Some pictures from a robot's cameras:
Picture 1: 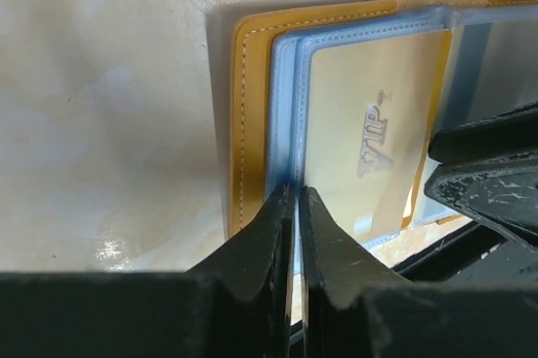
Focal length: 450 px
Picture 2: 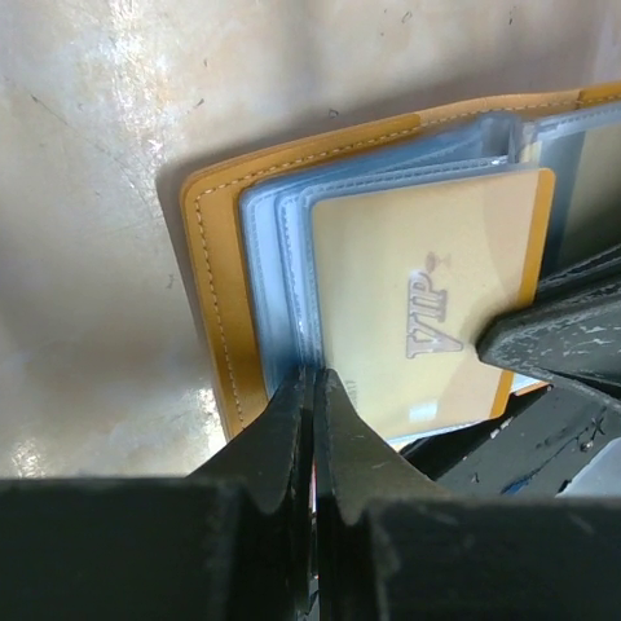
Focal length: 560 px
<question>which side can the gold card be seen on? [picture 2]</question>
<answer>right</answer>
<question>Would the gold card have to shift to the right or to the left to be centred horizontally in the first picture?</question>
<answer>left</answer>
